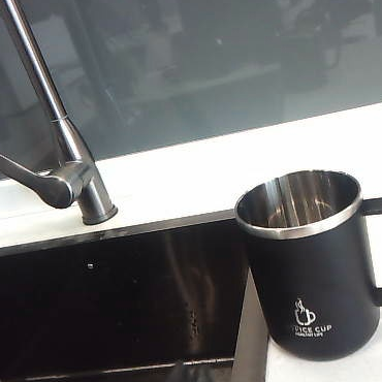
### Do you think the tall slim brushed-steel faucet seen at (57,129) or the surface at (373,291) is closer to the camera? Tell me briefly.
The surface at (373,291), by the look of it.

### How far is the wide dark recessed sink seen at (57,315) to the tall slim brushed-steel faucet seen at (57,129)? A rough figure will do. Tell me briefly.
24 centimeters or so.

### Compute the depth of the wide dark recessed sink seen at (57,315) in camera coordinates. A rough figure will do. Tell me briefly.
The wide dark recessed sink seen at (57,315) sits about 63 centimeters away.

### In this picture, how far from the camera is the surface at (15,213)? A rough figure will do. Tell me briefly.
It's roughly 75 centimeters from the lens.

